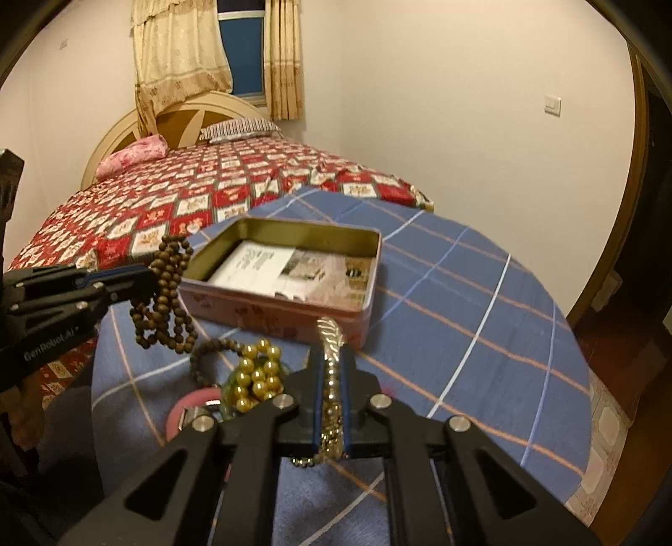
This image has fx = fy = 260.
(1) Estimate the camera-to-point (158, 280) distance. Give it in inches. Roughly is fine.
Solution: 6 inches
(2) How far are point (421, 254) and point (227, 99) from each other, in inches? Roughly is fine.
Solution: 90 inches
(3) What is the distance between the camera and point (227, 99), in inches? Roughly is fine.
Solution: 65 inches
